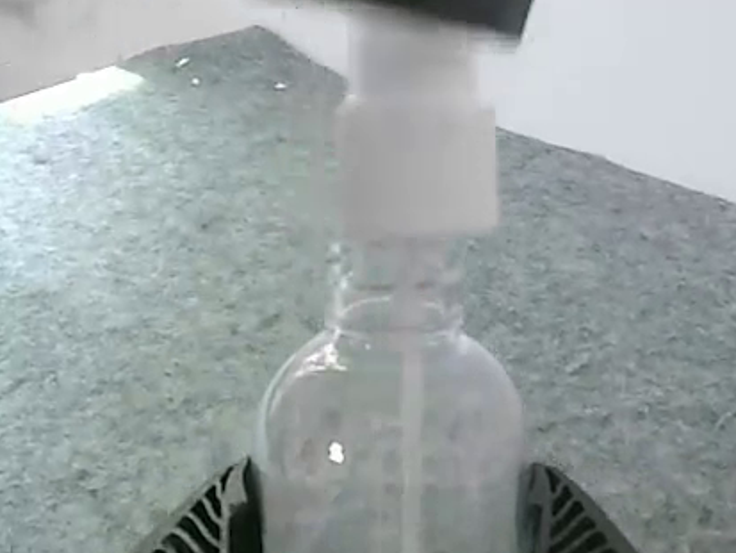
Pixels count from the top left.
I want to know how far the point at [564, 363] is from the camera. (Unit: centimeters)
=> 33.8
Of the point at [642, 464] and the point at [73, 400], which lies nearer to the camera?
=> point at [642, 464]
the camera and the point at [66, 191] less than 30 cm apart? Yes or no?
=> no
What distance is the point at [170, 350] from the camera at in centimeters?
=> 36.2
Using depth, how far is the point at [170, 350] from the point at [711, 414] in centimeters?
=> 23.1
